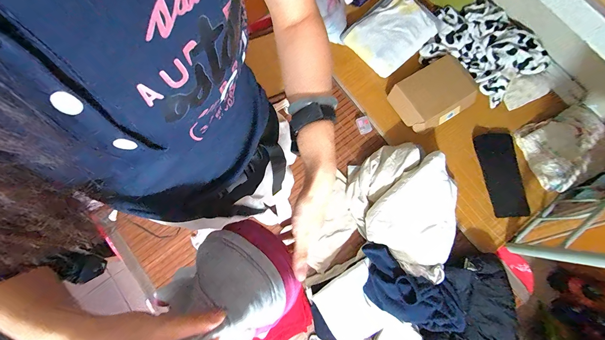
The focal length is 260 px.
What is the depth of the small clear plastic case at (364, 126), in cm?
137.8
